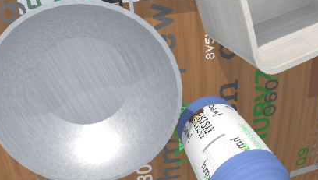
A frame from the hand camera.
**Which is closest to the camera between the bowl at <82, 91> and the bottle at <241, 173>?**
bottle

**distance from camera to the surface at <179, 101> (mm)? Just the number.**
187

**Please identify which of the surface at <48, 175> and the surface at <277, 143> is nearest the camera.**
surface at <48, 175>

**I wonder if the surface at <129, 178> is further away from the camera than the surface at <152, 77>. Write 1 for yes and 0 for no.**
1

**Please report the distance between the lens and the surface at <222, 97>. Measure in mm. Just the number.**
238

